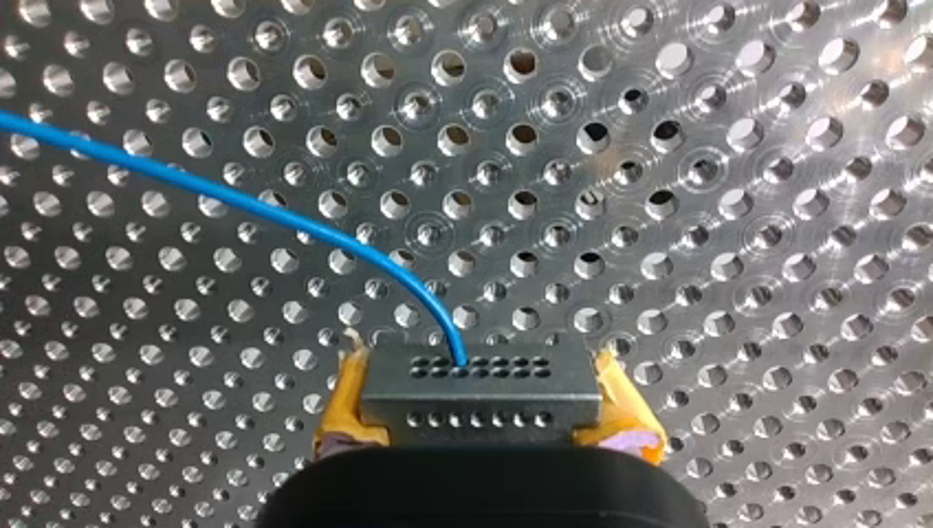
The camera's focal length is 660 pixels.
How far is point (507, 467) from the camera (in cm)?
8.6
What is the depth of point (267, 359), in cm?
24.3
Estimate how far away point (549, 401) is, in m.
0.120
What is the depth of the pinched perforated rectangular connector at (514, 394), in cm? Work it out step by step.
Physical size ≈ 4.3 cm
Opposite edges: (364, 394), (599, 394)
Apparent size = 599 − 364 = 235 px
Depth = focal length × physical size / apparent size = 660 × 4.3 / 235 = 12.1 cm
